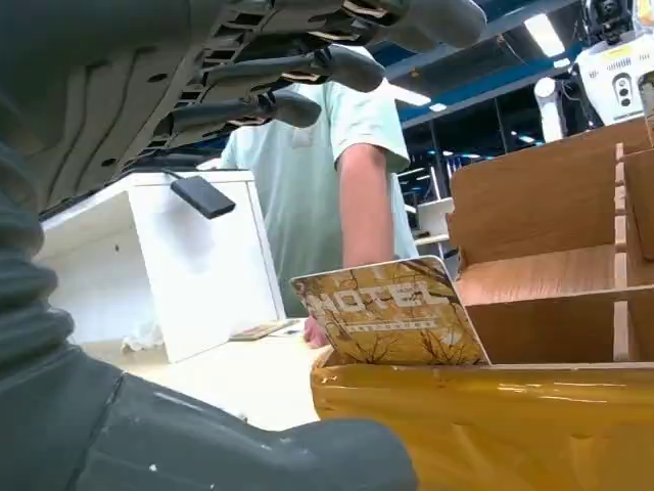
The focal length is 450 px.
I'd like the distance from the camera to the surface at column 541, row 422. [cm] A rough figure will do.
Approximately 11 centimeters.
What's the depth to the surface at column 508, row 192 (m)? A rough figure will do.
The camera is 0.25 meters from the surface at column 508, row 192.
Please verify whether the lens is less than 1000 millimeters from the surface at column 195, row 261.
Yes.
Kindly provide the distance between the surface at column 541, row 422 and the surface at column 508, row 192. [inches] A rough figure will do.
It comes to 7 inches.
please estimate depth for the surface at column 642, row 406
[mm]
Its depth is about 93 millimeters.
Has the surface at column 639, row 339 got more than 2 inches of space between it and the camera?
Yes.
